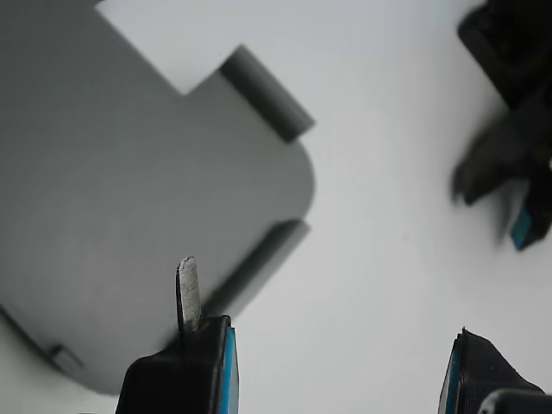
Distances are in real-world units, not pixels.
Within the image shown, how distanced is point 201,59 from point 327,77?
0.342 ft

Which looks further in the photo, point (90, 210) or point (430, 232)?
point (430, 232)

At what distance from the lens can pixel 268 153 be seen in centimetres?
30.7

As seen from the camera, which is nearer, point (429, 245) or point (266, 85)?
point (266, 85)

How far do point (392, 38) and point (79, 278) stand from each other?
30.1cm

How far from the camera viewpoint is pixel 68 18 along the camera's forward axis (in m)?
0.26

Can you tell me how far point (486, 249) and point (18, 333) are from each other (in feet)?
1.14

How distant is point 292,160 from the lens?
0.31 meters

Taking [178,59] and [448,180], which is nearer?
[178,59]

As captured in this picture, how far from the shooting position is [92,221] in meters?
0.26

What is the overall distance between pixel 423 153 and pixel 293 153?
14.8cm

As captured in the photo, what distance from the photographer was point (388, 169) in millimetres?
407

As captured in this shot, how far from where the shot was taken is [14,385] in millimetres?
261

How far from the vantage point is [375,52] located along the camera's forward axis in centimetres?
41.9

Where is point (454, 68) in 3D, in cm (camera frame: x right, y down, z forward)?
(14.1, -12.7, 46.4)

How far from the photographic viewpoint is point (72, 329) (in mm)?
241

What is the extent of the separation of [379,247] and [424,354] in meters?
0.09

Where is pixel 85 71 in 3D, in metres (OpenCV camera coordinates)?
(-0.097, -0.072, 0.264)

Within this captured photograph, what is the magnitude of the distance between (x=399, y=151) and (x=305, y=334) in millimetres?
149

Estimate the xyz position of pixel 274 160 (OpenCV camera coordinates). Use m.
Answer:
(-0.006, -0.031, 0.308)

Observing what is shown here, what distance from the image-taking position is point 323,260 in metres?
0.37
